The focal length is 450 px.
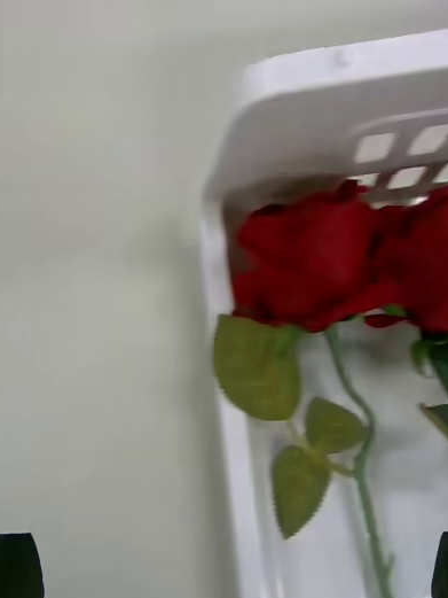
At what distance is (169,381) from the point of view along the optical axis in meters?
0.28

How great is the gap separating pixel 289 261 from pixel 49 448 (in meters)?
0.20

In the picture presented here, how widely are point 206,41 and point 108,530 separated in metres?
0.31

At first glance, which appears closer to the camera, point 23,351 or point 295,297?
point 295,297

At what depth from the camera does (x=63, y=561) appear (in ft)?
0.90

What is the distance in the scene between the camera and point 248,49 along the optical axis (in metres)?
0.29

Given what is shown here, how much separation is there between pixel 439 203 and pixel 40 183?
0.24 meters

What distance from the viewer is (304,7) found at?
11.31 inches

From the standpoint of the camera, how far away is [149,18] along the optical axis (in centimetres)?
29.7

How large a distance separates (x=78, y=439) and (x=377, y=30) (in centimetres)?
31.3

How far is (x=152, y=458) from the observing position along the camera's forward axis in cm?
27.4

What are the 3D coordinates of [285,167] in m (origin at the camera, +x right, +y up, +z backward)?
(0.028, 0.060, -0.210)

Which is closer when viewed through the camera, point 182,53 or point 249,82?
point 249,82

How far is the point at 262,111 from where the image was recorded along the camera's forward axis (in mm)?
171

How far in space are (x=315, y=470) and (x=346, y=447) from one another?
2.6cm

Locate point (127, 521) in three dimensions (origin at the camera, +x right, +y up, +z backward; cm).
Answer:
(-6.0, -13.8, -27.2)

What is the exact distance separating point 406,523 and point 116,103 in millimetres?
308

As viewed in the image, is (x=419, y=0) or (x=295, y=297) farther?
(x=419, y=0)

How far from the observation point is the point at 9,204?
0.30 metres

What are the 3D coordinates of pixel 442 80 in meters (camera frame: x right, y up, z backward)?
(0.077, 0.077, -0.161)

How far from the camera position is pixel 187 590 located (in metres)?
0.27
